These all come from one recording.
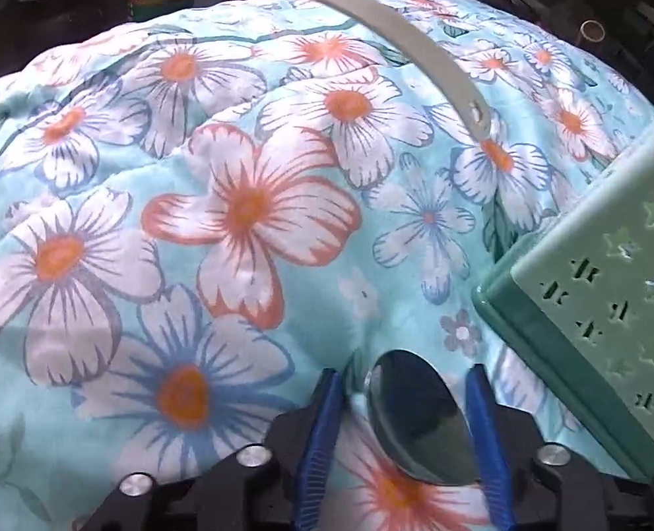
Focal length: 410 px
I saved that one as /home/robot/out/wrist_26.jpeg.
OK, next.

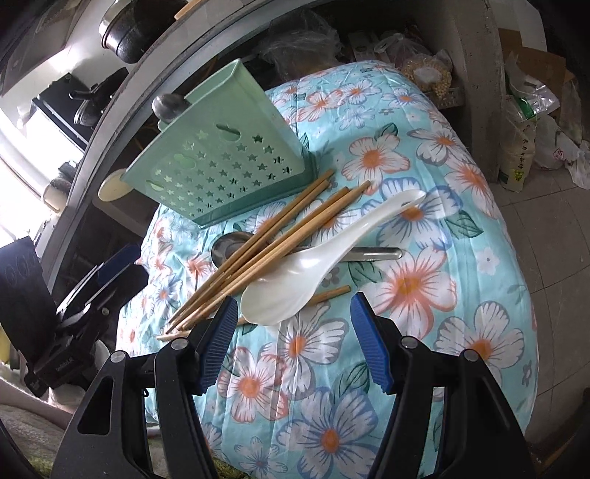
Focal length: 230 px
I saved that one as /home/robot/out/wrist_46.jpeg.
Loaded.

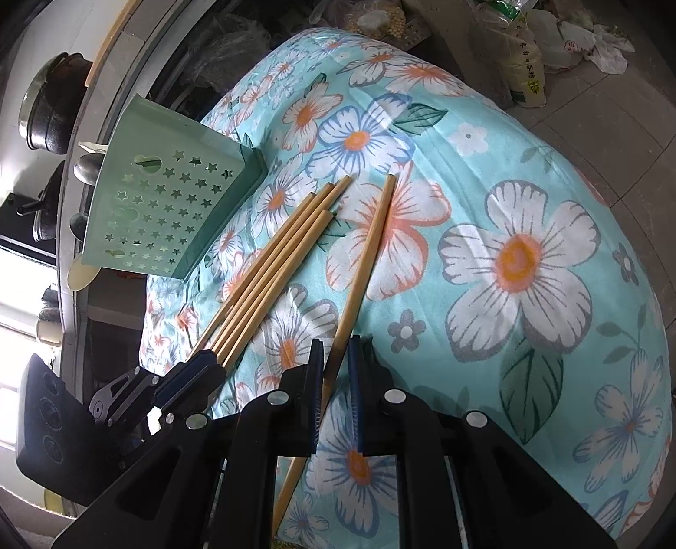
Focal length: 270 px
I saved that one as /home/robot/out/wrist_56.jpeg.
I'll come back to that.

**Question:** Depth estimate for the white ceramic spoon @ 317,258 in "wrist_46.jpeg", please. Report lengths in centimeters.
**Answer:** It's roughly 18.0 centimeters from the lens.

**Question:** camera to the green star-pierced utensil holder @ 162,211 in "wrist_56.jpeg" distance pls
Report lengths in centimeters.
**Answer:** It's 20.7 centimeters away.

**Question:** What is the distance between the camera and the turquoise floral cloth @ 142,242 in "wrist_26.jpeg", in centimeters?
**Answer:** I'd say 12.1 centimeters.

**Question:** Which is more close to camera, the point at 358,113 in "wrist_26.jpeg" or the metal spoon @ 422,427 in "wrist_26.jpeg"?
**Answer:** The metal spoon @ 422,427 in "wrist_26.jpeg" is the nearer one.

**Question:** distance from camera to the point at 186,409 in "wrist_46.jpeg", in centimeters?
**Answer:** It's roughly 4.5 centimeters from the lens.

